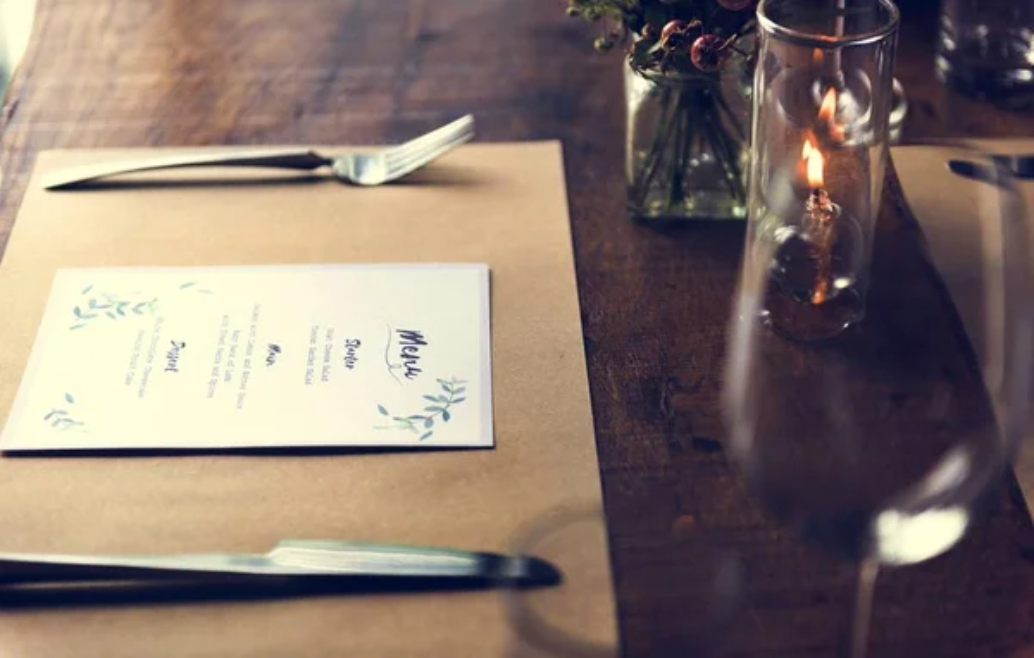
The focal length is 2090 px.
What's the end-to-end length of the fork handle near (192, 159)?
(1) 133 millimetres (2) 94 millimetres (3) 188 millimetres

1

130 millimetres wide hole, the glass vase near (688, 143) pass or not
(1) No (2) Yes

2

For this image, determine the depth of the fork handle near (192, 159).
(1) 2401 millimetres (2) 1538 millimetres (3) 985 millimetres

3

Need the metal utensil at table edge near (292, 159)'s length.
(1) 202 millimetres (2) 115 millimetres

1

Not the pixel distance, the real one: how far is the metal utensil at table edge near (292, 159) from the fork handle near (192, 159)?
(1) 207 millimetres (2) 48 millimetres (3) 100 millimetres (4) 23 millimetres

2

